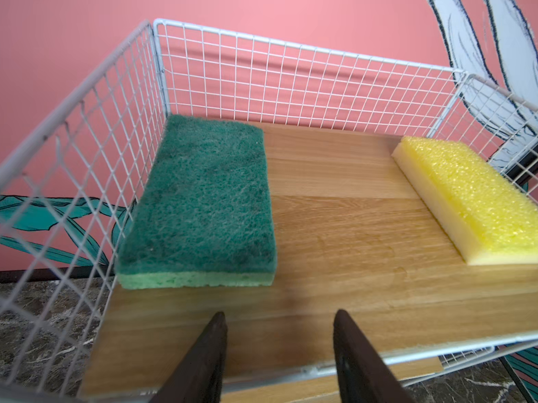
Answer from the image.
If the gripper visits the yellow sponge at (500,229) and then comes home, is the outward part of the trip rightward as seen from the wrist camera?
yes

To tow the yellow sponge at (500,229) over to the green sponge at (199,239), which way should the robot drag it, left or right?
left

